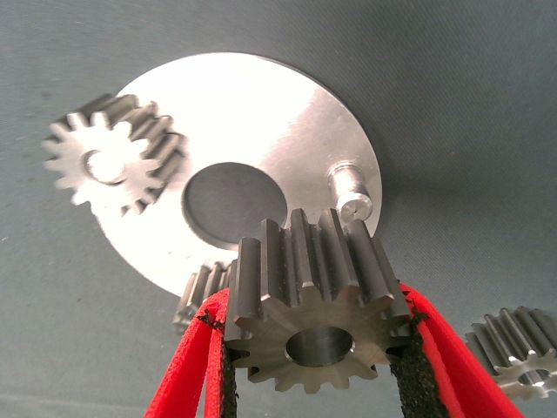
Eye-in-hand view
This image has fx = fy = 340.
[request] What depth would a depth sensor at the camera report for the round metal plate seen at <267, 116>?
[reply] Approximately 5.2 inches
